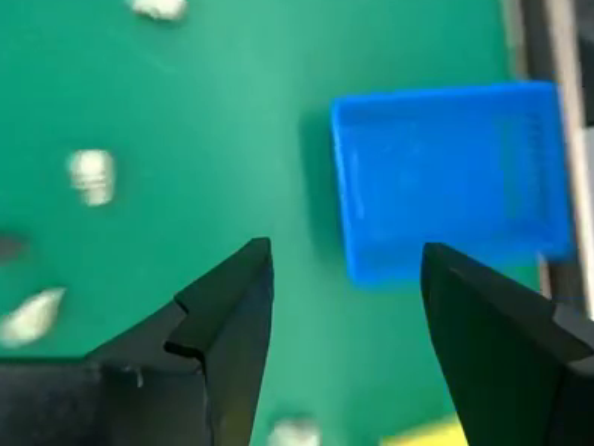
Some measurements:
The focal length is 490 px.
- Can you tell me the distance from the gripper's fingers to the blue bin near (450, 180)? Roughly is fine.
- 26 cm.
